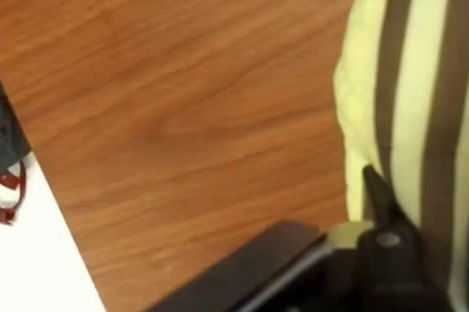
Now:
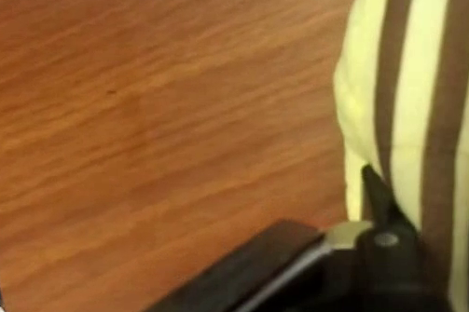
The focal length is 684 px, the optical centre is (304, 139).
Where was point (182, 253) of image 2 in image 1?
[157, 113]
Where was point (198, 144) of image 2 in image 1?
[159, 39]
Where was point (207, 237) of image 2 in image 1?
[173, 100]
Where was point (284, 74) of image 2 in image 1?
out of view
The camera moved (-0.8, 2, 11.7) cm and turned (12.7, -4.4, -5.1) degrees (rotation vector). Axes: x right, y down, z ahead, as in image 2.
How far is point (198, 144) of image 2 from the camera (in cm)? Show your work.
Same point in image 1: (159, 39)
Lens distortion: small
With the camera's turn undone = (159, 39) rotated by (-12.7, 4.4, 5.1) degrees = (217, 182)
Parallax in y = 182 - 144 = 38 px
Pixels from centre = 182 - 139 = 43 px
Depth = (focal length * move down - pixels from centre * move ahead) / parallax = (684 * 2 - 43 * 11.7) / 38 = (1368 - 503.1) / 38 = 864.9 / 38 = 22.8 cm
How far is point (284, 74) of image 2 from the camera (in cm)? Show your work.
Same point in image 1: out of view, so can't triangulate
Depth ~ 21.8 cm
